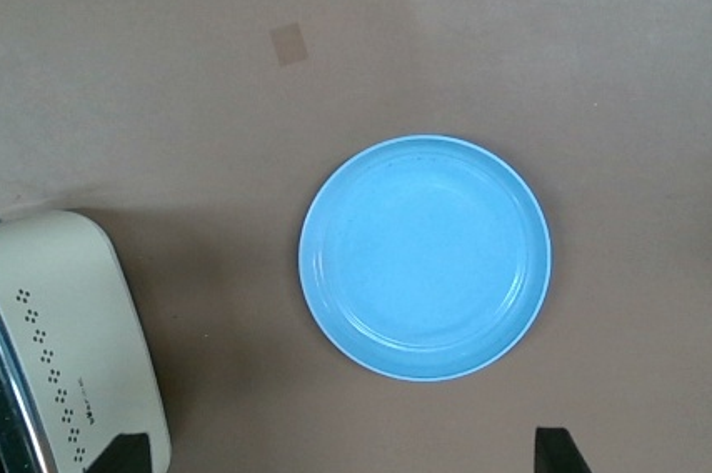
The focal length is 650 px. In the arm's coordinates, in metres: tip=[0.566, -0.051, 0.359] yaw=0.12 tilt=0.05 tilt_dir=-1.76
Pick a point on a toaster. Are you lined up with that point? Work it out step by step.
Toaster: pixel (35, 343)
Where the gripper would land: (382, 217)
Error right in the image ≈ -0.205 m
Error up in the image ≈ -0.048 m
Image right, in the arm's axes = (cos(yaw), sin(yaw)) = (cos(0.12), sin(0.12)) = (0.993, 0.120)
Image up, in the arm's axes = (-sin(yaw), cos(yaw)) = (-0.120, 0.993)
Move = error right × image right + error up × image up = -0.205 × (0.993, 0.120) + (-0.048) × (-0.120, 0.993) = (-0.198, -0.072) m
Target = tip + move = (0.566, -0.051) + (-0.198, -0.072) = (0.368, -0.123) m
Distance to move = √((-0.198)² + (-0.072)²) = 0.211 m
Lined up (within 0.02 m)? 0.211 ≥ 0.02, so no
